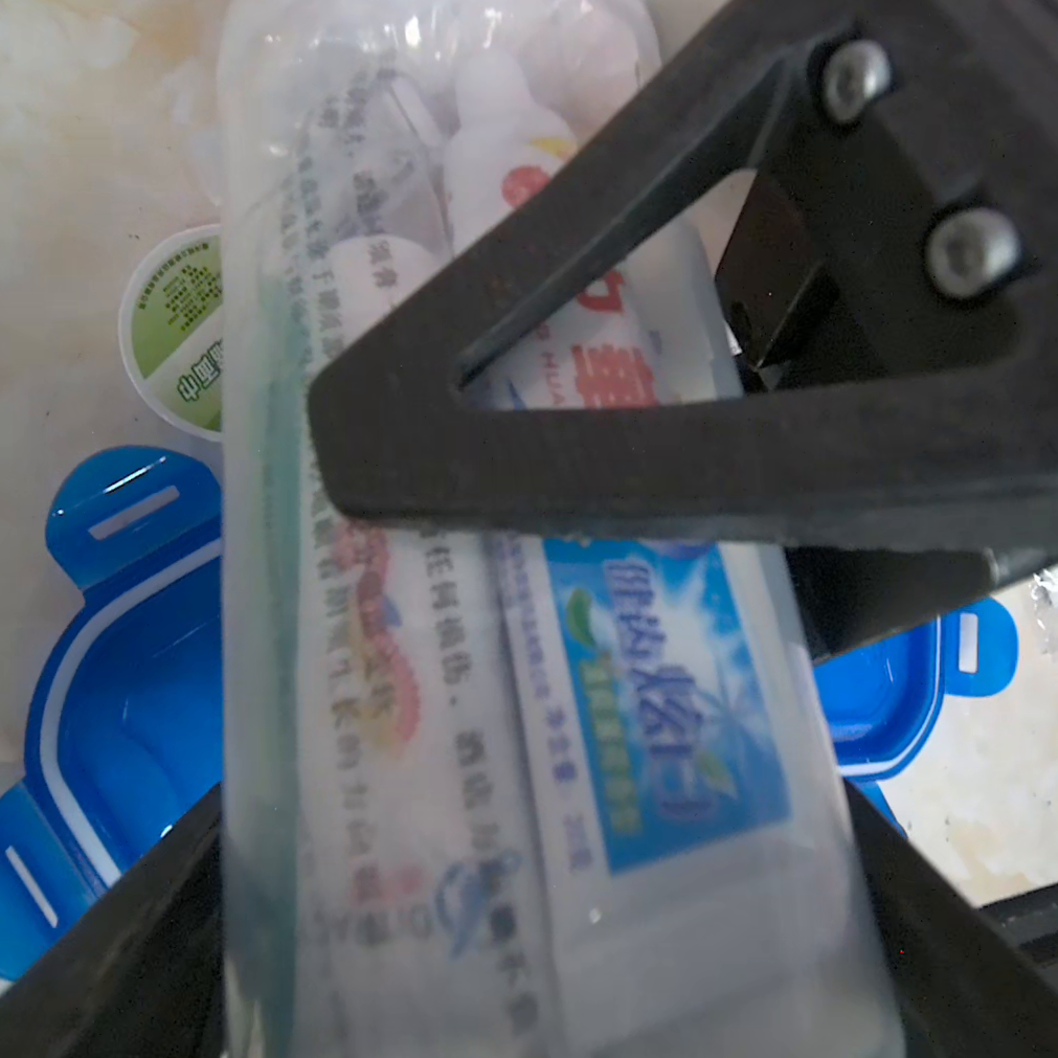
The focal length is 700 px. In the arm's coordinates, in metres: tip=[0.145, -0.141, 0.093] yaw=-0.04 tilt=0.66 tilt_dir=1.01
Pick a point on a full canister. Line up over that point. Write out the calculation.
Full canister: pixel (336, 41)
Going straight down, the gripper lands at: (521, 823)
Gap right in the image ≈ -0.026 m
Gap up in the image ≈ 0.101 m
Image right, in the arm's axes = (cos(yaw), sin(yaw)) = (cos(-0.04), sin(-0.04)) = (0.999, -0.040)
Image up, in the arm's axes = (-sin(yaw), cos(yaw)) = (0.040, 0.999)
Move = gap right × image right + gap up × image up = -0.026 × (0.999, -0.040) + 0.101 × (0.040, 0.999) = (-0.022, 0.102) m
New position = tip + move = (0.145, -0.141) + (-0.022, 0.102) = (0.123, -0.039) m
Length of the move = √((-0.022)² + 0.102²) = 0.104 m
Lined up to begin with (within 0.02 m)? 0.104 ≥ 0.02, so no
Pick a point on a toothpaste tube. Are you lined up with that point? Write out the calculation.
Toothpaste tube: pixel (659, 695)
Going straight down, the gripper lands at: (521, 823)
Gap right in the image ≈ 0.001 m
Gap up in the image ≈ 0.024 m
Image right, in the arm's axes = (cos(yaw), sin(yaw)) = (cos(-0.04), sin(-0.04)) = (0.999, -0.040)
Image up, in the arm's axes = (-sin(yaw), cos(yaw)) = (0.040, 0.999)
Move = gap right × image right + gap up × image up = 0.001 × (0.999, -0.040) + 0.024 × (0.040, 0.999) = (0.002, 0.024) m
New position = tip + move = (0.145, -0.141) + (0.002, 0.024) = (0.147, -0.117) m
Length of the move = √(0.002² + 0.024²) = 0.024 m
Lined up (within 0.02 m)? 0.024 ≥ 0.02, so no
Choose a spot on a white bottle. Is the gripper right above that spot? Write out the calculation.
White bottle: pixel (487, 140)
Going straight down, the gripper lands at: (521, 823)
Gap right in the image ≈ -0.008 m
Gap up in the image ≈ 0.084 m
Image right, in the arm's axes = (cos(yaw), sin(yaw)) = (cos(-0.04), sin(-0.04)) = (0.999, -0.040)
Image up, in the arm's axes = (-sin(yaw), cos(yaw)) = (0.040, 0.999)
Move = gap right × image right + gap up × image up = -0.008 × (0.999, -0.040) + 0.084 × (0.040, 0.999) = (-0.005, 0.084) m
New position = tip + move = (0.145, -0.141) + (-0.005, 0.084) = (0.140, -0.057) m
Length of the move = √((-0.005)² + 0.084²) = 0.084 m
Lined up (within 0.02 m)? 0.084 ≥ 0.02, so no
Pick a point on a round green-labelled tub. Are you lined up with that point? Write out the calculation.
Round green-labelled tub: pixel (178, 335)
Going straight down, the gripper lands at: (521, 823)
Gap right in the image ≈ -0.052 m
Gap up in the image ≈ 0.075 m
Image right, in the arm's axes = (cos(yaw), sin(yaw)) = (cos(-0.04), sin(-0.04)) = (0.999, -0.040)
Image up, in the arm's axes = (-sin(yaw), cos(yaw)) = (0.040, 0.999)
Move = gap right × image right + gap up × image up = -0.052 × (0.999, -0.040) + 0.075 × (0.040, 0.999) = (-0.049, 0.077) m
New position = tip + move = (0.145, -0.141) + (-0.049, 0.077) = (0.096, -0.064) m
Length of the move = √((-0.049)² + 0.077²) = 0.091 m
Lined up (within 0.02 m)? 0.091 ≥ 0.02, so no
